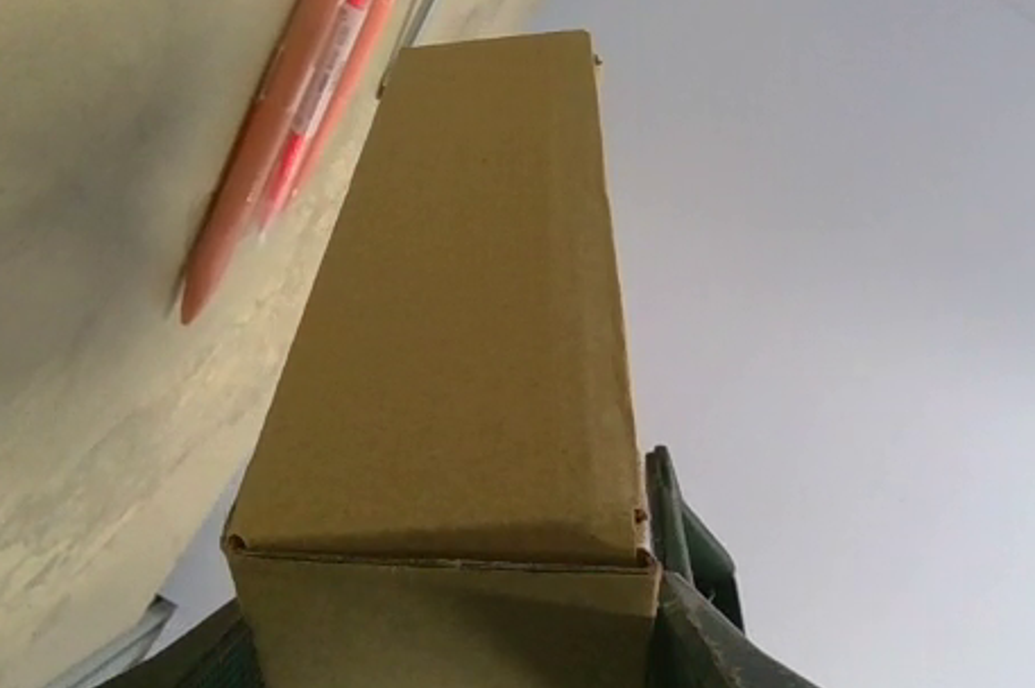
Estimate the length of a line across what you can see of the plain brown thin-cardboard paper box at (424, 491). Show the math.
Actual size ≈ 4.8 cm
Edge pixels: (231, 515), (638, 466)
Size in the image = √((638 - 231)² + (515 - 466)²) = 410 px
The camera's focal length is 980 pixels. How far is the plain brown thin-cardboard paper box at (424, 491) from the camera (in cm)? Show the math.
Distance from the camera = focal length × actual size / size in the image = 980 × 4.8 / 410 = 11.5 cm
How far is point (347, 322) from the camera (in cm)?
14.1
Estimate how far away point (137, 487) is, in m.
0.446
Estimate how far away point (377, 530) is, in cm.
11.1
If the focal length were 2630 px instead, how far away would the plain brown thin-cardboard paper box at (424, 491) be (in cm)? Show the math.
Distance from the camera = focal length × actual size / size in the image = 2630 × 4.8 / 410 = 30.8 cm
